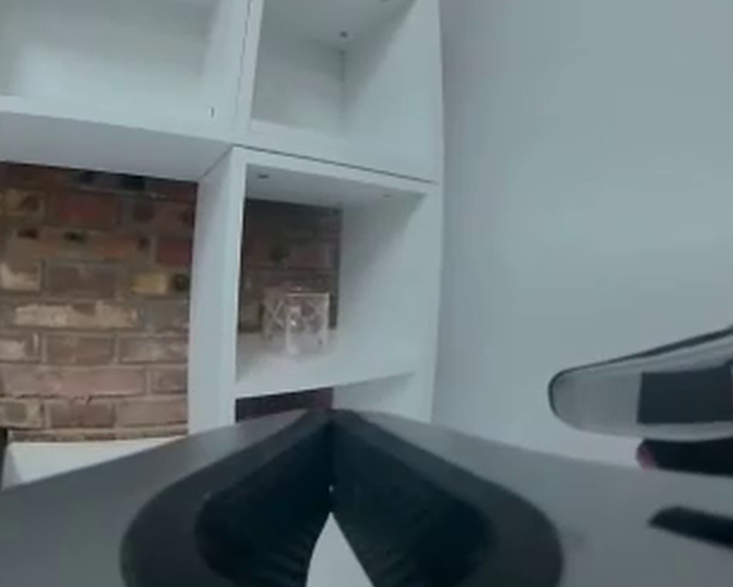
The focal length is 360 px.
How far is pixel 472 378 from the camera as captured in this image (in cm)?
88.2

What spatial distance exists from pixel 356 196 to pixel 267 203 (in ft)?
0.755

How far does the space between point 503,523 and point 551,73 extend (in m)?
0.887

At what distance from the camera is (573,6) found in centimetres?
59.6

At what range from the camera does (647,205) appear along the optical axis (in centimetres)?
57.0

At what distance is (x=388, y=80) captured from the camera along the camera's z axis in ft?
1.789

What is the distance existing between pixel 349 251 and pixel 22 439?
68.2cm

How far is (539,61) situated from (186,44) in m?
0.742

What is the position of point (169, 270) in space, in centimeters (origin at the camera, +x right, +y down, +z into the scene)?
(-34.5, -3.2, 58.4)

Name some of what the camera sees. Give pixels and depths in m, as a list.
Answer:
- cup [296,321]: 0.471 m

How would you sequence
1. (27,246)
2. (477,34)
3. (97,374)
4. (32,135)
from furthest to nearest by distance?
(477,34) > (97,374) > (27,246) > (32,135)

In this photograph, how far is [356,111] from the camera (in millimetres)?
621

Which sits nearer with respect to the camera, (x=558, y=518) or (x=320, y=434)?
(x=558, y=518)

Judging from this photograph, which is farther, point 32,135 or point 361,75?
point 361,75

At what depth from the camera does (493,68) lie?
0.768 metres

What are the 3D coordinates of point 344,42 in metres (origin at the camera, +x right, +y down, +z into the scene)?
(-0.035, -0.494, 0.609)

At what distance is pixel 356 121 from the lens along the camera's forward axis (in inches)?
24.51

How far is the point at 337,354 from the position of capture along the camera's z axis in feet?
1.705
